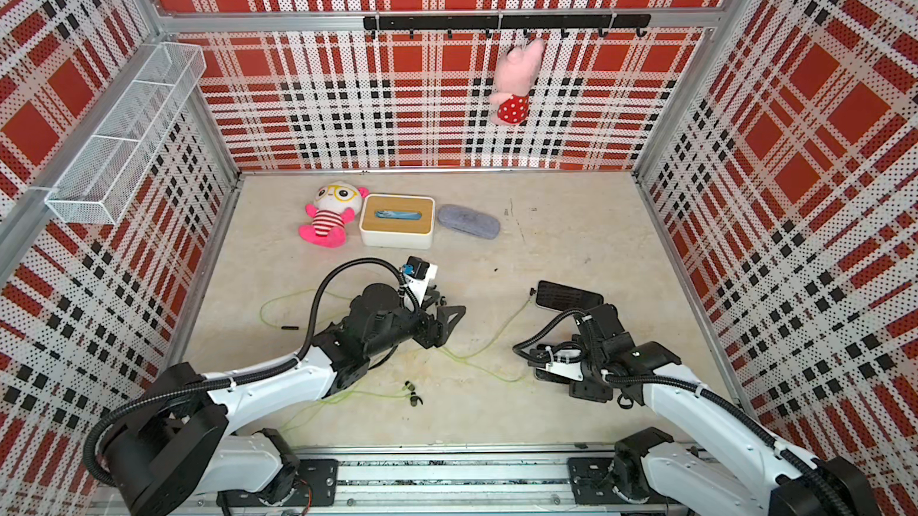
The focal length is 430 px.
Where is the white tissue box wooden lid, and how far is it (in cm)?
(399, 214), 110.0 cm
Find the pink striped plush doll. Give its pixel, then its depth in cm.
(337, 203), 107.0 cm
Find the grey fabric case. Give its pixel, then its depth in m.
(453, 217), 1.089 m
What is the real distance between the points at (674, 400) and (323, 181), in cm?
95.6
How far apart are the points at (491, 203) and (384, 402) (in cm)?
57.7
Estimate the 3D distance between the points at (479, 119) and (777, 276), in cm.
72.2
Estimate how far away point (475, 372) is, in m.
0.89
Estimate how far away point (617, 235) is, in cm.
109.7
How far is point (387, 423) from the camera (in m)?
0.82
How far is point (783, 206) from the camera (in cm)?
79.1
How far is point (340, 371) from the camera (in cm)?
59.7
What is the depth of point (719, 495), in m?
0.52
